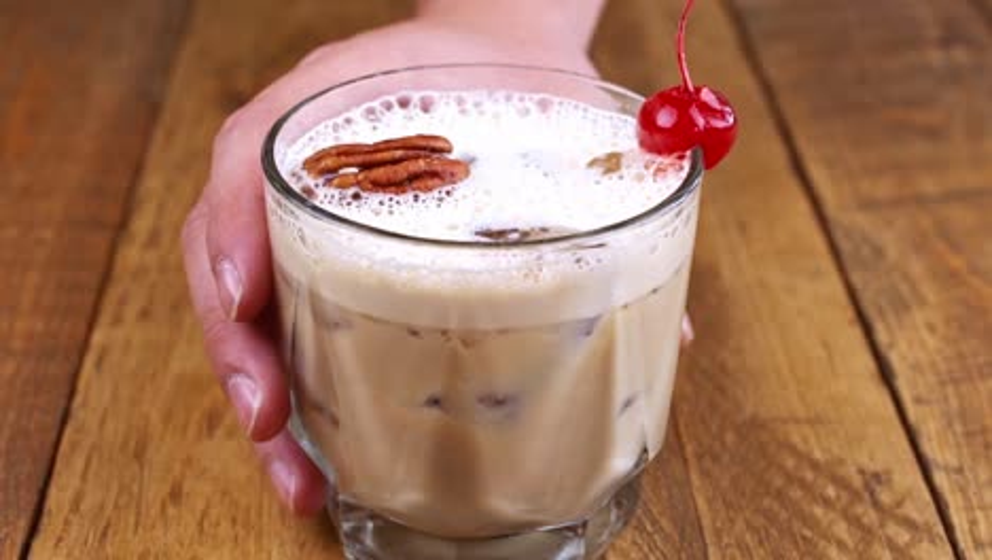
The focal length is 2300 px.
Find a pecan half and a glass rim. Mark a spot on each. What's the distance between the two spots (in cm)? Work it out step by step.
Pecan half: pixel (391, 164), depth ≈ 45.0 cm
Glass rim: pixel (397, 236), depth ≈ 41.6 cm
Gap in the image plane ≈ 1.5 cm
Depth gap = 45.0 - 41.6 = 3.4 cm
Distance = √(gap in the image plane² + depth gap²) = √(1.5² + 3.4²) = 3.7 cm
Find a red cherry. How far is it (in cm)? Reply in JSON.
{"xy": [687, 124], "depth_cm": 45.0}
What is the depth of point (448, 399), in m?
0.435
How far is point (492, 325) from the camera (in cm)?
42.4
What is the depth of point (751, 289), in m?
0.567
